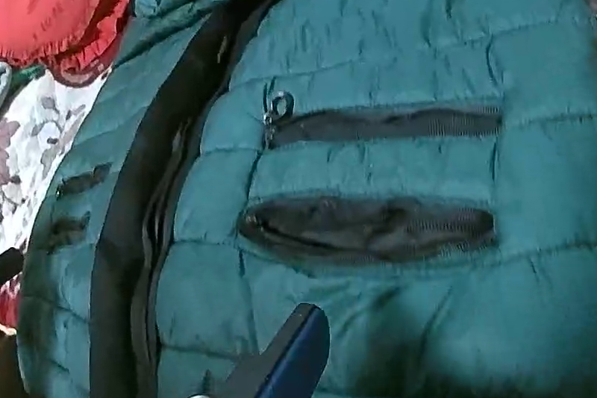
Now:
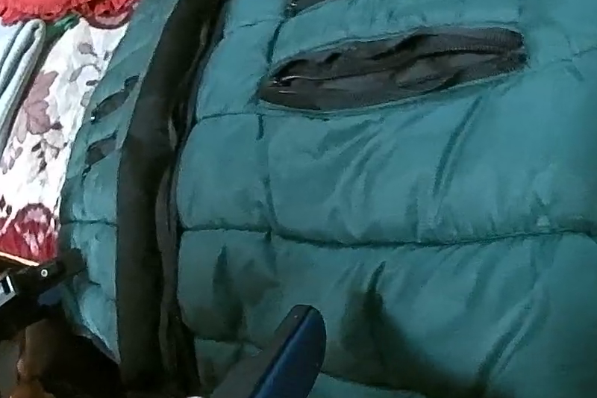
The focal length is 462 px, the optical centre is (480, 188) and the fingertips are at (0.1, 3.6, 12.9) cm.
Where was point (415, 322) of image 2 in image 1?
out of view
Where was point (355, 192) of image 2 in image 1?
[341, 348]
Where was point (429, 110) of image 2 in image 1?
[408, 283]
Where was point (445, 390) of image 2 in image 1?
out of view
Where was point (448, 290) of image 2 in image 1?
out of view
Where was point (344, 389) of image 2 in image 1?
out of view
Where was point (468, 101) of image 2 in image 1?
[445, 284]
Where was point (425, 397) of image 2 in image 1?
out of view
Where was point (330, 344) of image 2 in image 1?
out of view
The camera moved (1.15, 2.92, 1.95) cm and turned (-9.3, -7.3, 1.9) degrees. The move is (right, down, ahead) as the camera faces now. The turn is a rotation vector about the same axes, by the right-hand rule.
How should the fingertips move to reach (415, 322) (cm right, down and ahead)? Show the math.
Same point in image 1: out of view, so can't triangulate
Estimated depth ≈ 11.6 cm
Right of the camera ≈ -1.7 cm
Down from the camera ≈ 3.5 cm
From the fingertips = (right, down, depth) − fingertips = (-1.7, 3.5, 11.6) − (0.1, 3.6, 12.9) = (-1.8, -0.1, -1.3) cm
Between the fingers? yes
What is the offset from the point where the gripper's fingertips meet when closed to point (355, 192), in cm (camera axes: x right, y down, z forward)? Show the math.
Same point in image 1: (341, 348)
Lens distortion: too large to triangulate
Estimated depth ≈ 13.5 cm
Right of the camera = (x − centre x) × depth / focal length = (355 − 480) × 13.5 / 462 = -3.7 cm
Down from the camera = (y − centre y) × depth / focal length = (192 − 188) × 13.5 / 462 = 0.1 cm
From the fingertips = (right, down, depth) − fingertips = (-3.7, 0.1, 13.5) − (0.1, 3.6, 12.9) = (-3.8, -3.5, 0.6) cm
Between the fingers? no
